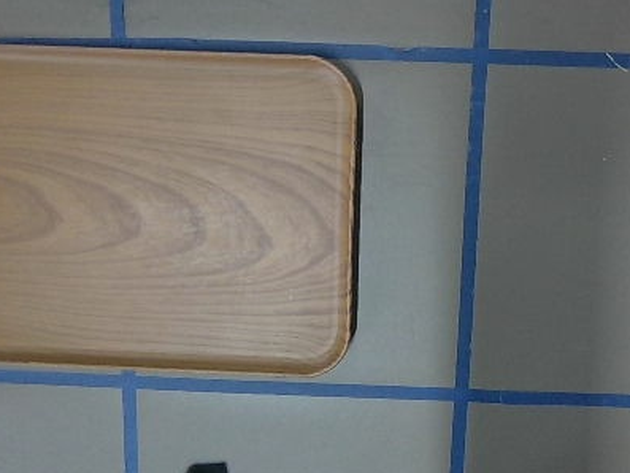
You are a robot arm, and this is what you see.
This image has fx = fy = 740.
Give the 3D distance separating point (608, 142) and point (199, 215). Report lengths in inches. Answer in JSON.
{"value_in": 11.2}
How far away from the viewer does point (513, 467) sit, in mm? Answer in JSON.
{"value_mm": 534}
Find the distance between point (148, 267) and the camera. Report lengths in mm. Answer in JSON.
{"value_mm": 534}
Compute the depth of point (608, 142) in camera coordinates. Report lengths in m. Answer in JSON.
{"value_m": 0.480}
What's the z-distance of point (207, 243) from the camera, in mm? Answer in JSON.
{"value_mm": 526}
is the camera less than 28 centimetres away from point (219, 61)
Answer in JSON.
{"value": false}
